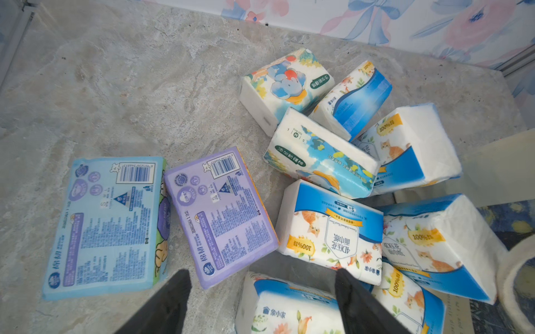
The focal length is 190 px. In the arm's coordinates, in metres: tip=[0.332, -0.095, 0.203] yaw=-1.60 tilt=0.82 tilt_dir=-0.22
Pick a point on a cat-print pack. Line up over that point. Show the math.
Cat-print pack: pixel (329, 230)
Where the gripper would land: (241, 255)
Gap right in the picture ~ 0.106 m
Gap up in the picture ~ 0.026 m
Picture right, in the arm's axes = (cos(yaw), sin(yaw)) = (cos(-1.60), sin(-1.60)) = (-0.029, -1.000)
Picture up, in the arm's axes = (-sin(yaw), cos(yaw)) = (1.000, -0.029)
Move = gap right * picture right + gap up * picture up = 0.106 * (-0.029, -1.000) + 0.026 * (1.000, -0.029) = (0.023, -0.107) m
Target = tip + move = (0.332, -0.095) + (0.023, -0.107) = (0.355, -0.202) m
Distance to move = sqrt(0.023**2 + (-0.107)**2) = 0.109 m
Already lined up (within 0.02 m)? 0.109 >= 0.02, so no
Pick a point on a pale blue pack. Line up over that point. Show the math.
Pale blue pack: pixel (108, 256)
Where the gripper would land: (241, 255)
Gap right in the picture ~ -0.134 m
Gap up in the picture ~ 0.002 m
Picture right, in the arm's axes = (cos(yaw), sin(yaw)) = (cos(-1.60), sin(-1.60)) = (-0.029, -1.000)
Picture up, in the arm's axes = (-sin(yaw), cos(yaw)) = (1.000, -0.029)
Move = gap right * picture right + gap up * picture up = -0.134 * (-0.029, -1.000) + 0.002 * (1.000, -0.029) = (0.006, 0.134) m
Target = tip + move = (0.332, -0.095) + (0.006, 0.134) = (0.338, 0.039) m
Distance to move = sqrt(0.006**2 + 0.134**2) = 0.134 m
Already lined up (within 0.02 m)? 0.134 >= 0.02, so no
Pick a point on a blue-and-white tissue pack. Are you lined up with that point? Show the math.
Blue-and-white tissue pack: pixel (350, 105)
Where the gripper would land: (241, 255)
Gap right in the picture ~ 0.148 m
Gap up in the picture ~ 0.188 m
Picture right, in the arm's axes = (cos(yaw), sin(yaw)) = (cos(-1.60), sin(-1.60)) = (-0.029, -1.000)
Picture up, in the arm's axes = (-sin(yaw), cos(yaw)) = (1.000, -0.029)
Move = gap right * picture right + gap up * picture up = 0.148 * (-0.029, -1.000) + 0.188 * (1.000, -0.029) = (0.184, -0.153) m
Target = tip + move = (0.332, -0.095) + (0.184, -0.153) = (0.516, -0.248) m
Distance to move = sqrt(0.184**2 + (-0.153)**2) = 0.239 m
Lined up (within 0.02 m)? 0.239 >= 0.02, so no
